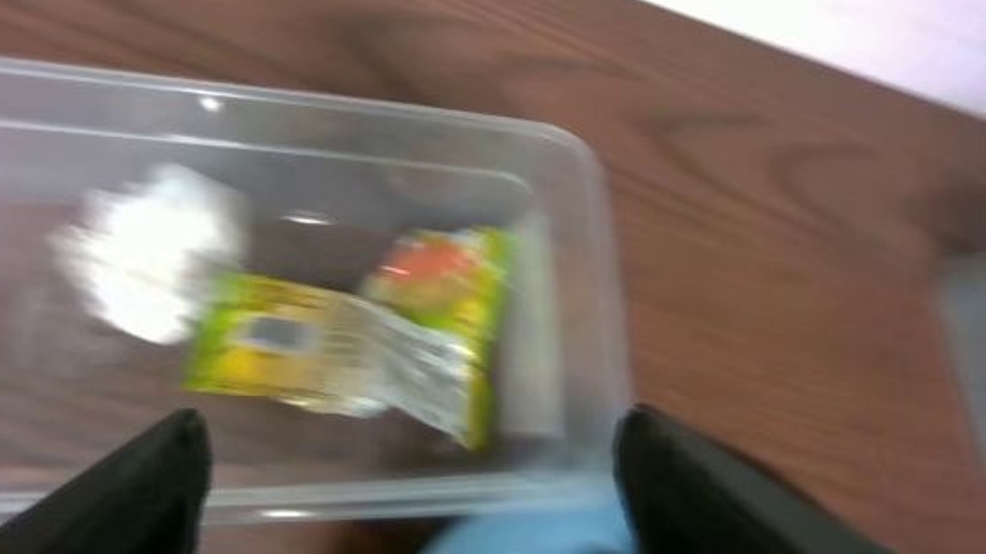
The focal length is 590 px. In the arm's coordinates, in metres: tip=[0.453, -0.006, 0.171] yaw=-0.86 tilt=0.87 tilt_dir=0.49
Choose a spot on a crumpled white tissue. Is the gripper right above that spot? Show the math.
Crumpled white tissue: pixel (152, 249)
Spot straight below the gripper: (309, 453)
Gap right in the picture ≈ -0.074 m
Gap up in the picture ≈ 0.081 m
Picture right, in the arm's axes = (cos(yaw), sin(yaw)) = (cos(-0.86), sin(-0.86)) = (0.652, -0.758)
Picture up, in the arm's axes = (-sin(yaw), cos(yaw)) = (0.758, 0.652)
Move = gap right * picture right + gap up * picture up = -0.074 * (0.652, -0.758) + 0.081 * (0.758, 0.652) = (0.013, 0.109) m
Target = tip + move = (0.453, -0.006) + (0.013, 0.109) = (0.466, 0.103) m
Distance to move = sqrt(0.013^2 + 0.109^2) = 0.110 m
Lined up (within 0.02 m)? 0.110 >= 0.02, so no
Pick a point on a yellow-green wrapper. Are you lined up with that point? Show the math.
Yellow-green wrapper: pixel (357, 330)
Spot straight below the gripper: (309, 453)
Gap right in the picture ≈ 0.015 m
Gap up in the picture ≈ 0.050 m
Picture right, in the arm's axes = (cos(yaw), sin(yaw)) = (cos(-0.86), sin(-0.86)) = (0.652, -0.758)
Picture up, in the arm's axes = (-sin(yaw), cos(yaw)) = (0.758, 0.652)
Move = gap right * picture right + gap up * picture up = 0.015 * (0.652, -0.758) + 0.050 * (0.758, 0.652) = (0.048, 0.021) m
Target = tip + move = (0.453, -0.006) + (0.048, 0.021) = (0.501, 0.015) m
Distance to move = sqrt(0.048^2 + 0.021^2) = 0.052 m
Lined up (within 0.02 m)? 0.052 >= 0.02, so no
